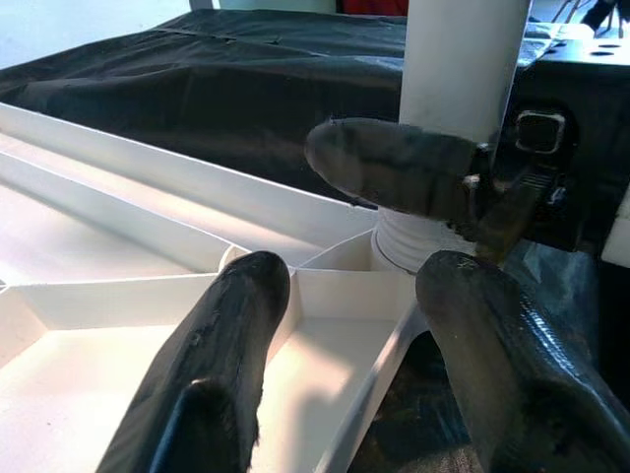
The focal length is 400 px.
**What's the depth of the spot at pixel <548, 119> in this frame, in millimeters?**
~113 mm

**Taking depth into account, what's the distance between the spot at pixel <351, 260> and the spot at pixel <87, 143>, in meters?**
~0.230 m

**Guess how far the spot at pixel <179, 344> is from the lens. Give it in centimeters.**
~6.5 cm

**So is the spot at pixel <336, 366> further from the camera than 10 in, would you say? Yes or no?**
no

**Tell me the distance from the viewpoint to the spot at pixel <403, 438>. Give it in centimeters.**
~14.7 cm

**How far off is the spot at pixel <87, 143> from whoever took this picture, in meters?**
~0.293 m

